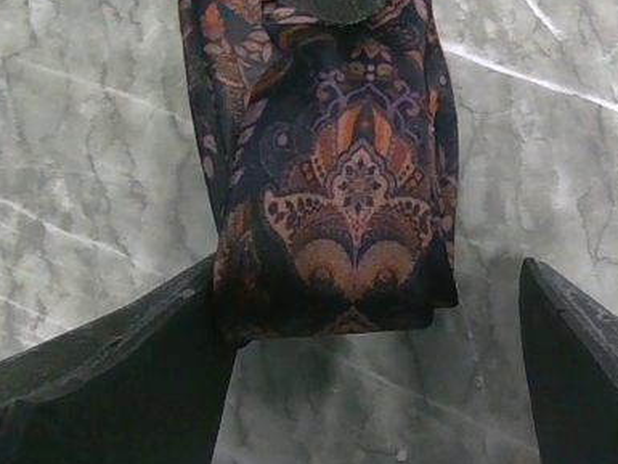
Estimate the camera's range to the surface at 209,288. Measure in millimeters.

130 mm

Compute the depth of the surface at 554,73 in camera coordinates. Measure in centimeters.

15.4 cm

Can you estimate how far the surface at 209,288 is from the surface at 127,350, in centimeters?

3.4 cm

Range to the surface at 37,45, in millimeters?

176 mm

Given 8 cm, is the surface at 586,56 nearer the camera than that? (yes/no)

No

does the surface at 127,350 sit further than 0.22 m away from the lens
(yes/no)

No

